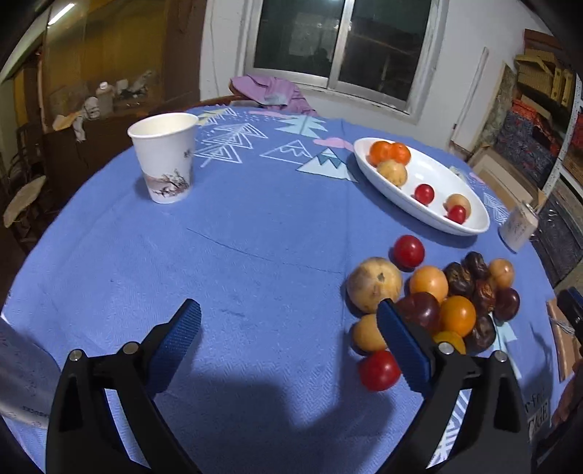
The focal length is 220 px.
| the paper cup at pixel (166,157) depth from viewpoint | 17.5 centimetres |
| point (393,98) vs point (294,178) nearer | Point (294,178) |
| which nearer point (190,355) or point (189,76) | Point (190,355) |
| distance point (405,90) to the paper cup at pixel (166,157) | 155.7 centimetres |
